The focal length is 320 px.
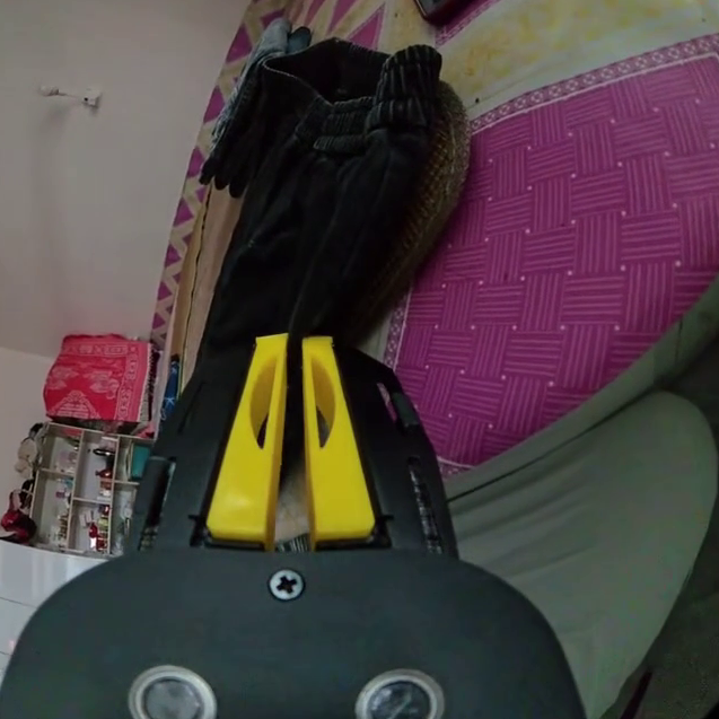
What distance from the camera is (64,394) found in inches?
100.81

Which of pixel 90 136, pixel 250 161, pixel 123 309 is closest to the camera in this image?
pixel 250 161

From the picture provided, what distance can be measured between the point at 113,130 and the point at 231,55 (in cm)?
105.7

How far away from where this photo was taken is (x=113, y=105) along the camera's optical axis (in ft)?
4.570

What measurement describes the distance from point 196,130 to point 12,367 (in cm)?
379.7

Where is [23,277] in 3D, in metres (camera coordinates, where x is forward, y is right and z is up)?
(2.059, -3.438, 0.824)

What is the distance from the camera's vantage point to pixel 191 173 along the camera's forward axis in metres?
1.995

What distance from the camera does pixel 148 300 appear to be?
2866 millimetres

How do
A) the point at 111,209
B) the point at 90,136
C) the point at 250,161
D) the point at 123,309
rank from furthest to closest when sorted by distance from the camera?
the point at 123,309, the point at 111,209, the point at 90,136, the point at 250,161

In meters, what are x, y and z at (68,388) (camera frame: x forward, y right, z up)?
(2.597, -3.161, -0.384)

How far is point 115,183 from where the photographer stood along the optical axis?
1848 millimetres

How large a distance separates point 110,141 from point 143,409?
2689mm

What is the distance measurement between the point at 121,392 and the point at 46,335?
1392 millimetres

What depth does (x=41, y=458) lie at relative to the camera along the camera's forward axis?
2311 mm

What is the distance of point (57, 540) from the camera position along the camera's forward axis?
208.8 centimetres

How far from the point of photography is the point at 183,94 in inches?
60.39

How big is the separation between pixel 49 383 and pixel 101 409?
2.518 ft

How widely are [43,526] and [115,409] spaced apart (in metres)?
1.640

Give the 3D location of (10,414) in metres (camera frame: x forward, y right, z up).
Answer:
(2.323, -4.072, -0.768)

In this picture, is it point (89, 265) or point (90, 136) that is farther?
point (89, 265)

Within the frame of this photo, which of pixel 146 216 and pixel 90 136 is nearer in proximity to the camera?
pixel 90 136

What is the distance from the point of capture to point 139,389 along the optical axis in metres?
3.004
